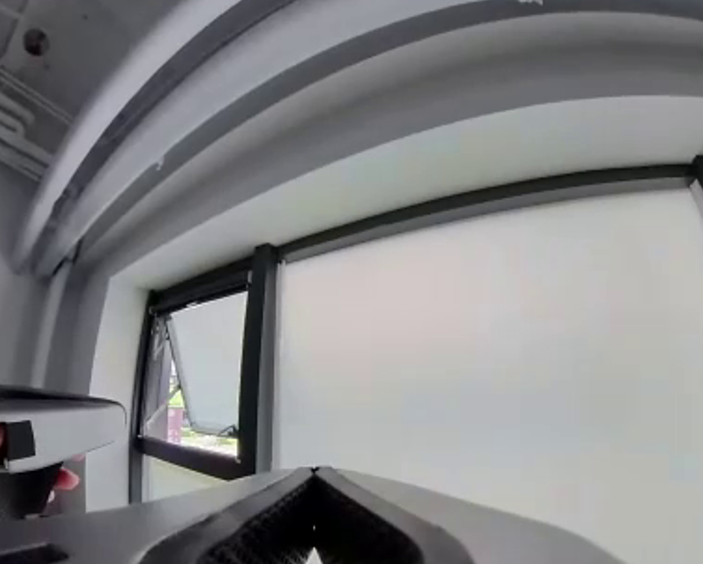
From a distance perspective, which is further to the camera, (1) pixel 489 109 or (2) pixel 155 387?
(2) pixel 155 387

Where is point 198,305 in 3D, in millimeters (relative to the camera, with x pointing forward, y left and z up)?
(1279, 760, -99)

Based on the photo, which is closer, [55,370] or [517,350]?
[517,350]

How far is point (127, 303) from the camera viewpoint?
4.182ft

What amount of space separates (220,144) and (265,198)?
1.040 ft

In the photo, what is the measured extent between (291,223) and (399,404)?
2.323 ft

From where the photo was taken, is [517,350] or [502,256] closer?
[517,350]

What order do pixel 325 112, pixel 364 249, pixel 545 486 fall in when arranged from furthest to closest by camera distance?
pixel 364 249
pixel 325 112
pixel 545 486

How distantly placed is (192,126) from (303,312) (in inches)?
29.17

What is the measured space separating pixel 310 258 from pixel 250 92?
24.49 inches

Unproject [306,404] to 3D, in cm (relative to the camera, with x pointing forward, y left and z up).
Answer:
(88.7, 14.8, -41.4)

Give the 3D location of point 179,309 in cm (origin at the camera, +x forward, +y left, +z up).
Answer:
(130.3, 89.0, -11.9)

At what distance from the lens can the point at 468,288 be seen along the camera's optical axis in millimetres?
831

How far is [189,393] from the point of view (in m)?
1.34

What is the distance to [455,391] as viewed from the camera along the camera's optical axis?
73.1 centimetres

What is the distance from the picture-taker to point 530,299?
746 mm

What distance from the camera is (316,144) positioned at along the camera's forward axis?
824 mm

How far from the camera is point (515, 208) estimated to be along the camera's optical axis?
2.829 feet

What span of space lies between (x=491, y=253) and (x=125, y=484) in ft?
6.37

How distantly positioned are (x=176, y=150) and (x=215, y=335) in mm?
859

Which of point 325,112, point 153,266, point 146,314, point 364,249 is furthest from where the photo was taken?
point 146,314

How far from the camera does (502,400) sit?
2.210 feet

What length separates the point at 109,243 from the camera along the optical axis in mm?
1342
